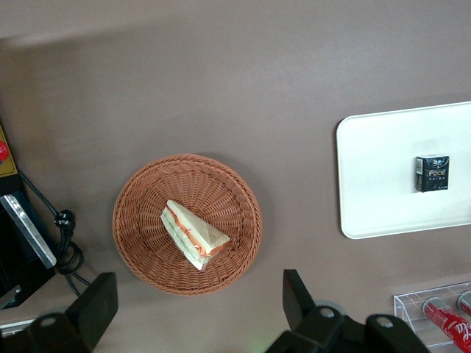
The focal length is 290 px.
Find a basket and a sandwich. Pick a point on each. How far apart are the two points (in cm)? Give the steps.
Basket: at (193, 180), depth ≈ 57.8 cm
Sandwich: at (200, 242), depth ≈ 50.4 cm
Offset across the image ≈ 11.1 cm
Depth offset = 57.8 - 50.4 = 7.4 cm
Distance = sqrt(offset across the image^2 + depth offset^2) = sqrt(11.1^2 + 7.4^2) = 13.3 cm
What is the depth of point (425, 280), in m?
0.658
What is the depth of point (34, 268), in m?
0.567
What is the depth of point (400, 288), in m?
0.661
